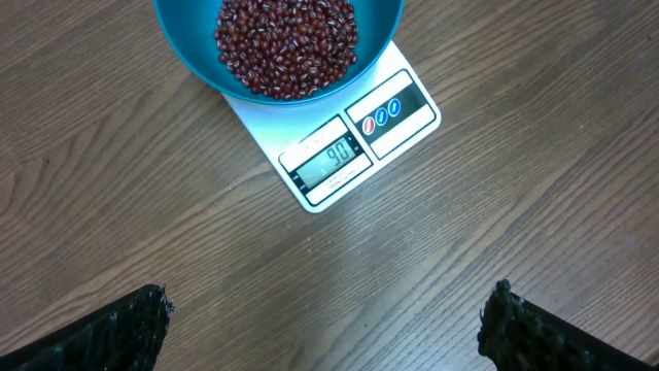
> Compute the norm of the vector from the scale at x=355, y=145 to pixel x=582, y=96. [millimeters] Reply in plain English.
The segment joining the scale at x=355, y=145 and pixel x=582, y=96 has a length of 233 mm.
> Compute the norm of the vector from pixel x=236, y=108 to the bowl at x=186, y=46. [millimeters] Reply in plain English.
The segment joining pixel x=236, y=108 and the bowl at x=186, y=46 has a length of 71 mm.
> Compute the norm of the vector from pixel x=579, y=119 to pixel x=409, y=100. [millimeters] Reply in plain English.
The segment joining pixel x=579, y=119 and pixel x=409, y=100 has a length of 175 mm.
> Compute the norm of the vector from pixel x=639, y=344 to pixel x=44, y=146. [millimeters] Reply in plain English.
The segment joining pixel x=639, y=344 and pixel x=44, y=146 has a length of 600 mm.
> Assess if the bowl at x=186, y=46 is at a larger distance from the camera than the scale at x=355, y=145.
No
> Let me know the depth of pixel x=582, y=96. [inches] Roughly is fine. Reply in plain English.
Looking through the camera, pixel x=582, y=96 is about 13 in away.
